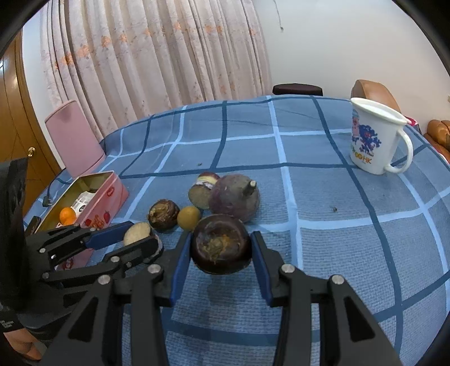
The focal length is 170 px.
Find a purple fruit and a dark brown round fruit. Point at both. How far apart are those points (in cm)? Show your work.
Purple fruit: pixel (235, 194), depth: about 14.8 cm
Dark brown round fruit: pixel (221, 244), depth: about 10.5 cm
Difference in the image plane: about 3.3 cm
Depth difference = 14.8 - 10.5 = 4.3 cm
Distance = sqrt(difference in the image plane^2 + depth difference^2) = sqrt(3.3^2 + 4.3^2) = 5.4 cm
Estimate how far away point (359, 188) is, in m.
0.168
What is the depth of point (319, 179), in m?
0.195
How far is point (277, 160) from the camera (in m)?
0.240
